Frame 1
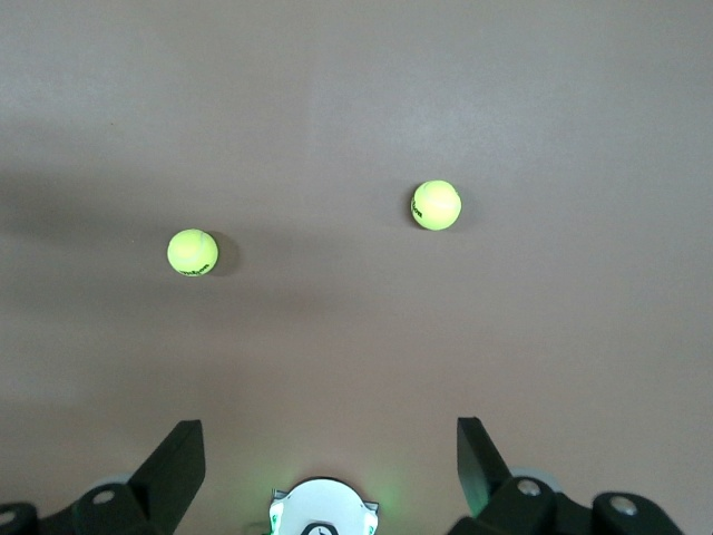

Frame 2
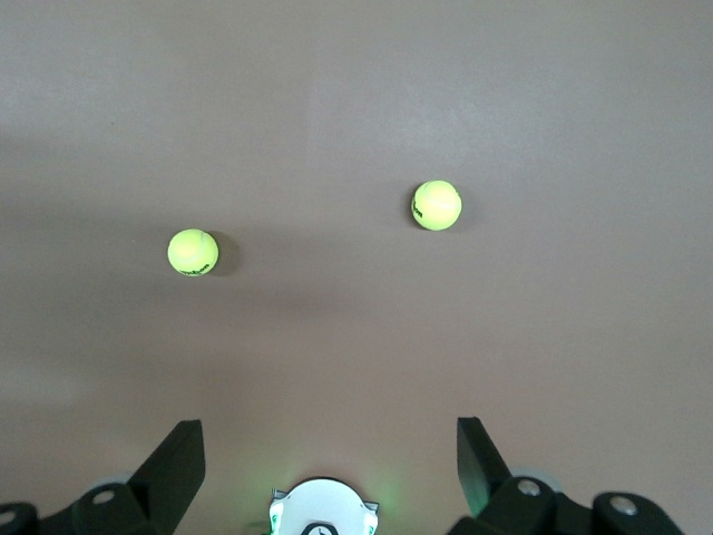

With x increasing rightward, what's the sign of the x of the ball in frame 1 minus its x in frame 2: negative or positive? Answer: positive
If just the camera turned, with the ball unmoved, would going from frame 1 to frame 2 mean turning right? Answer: yes
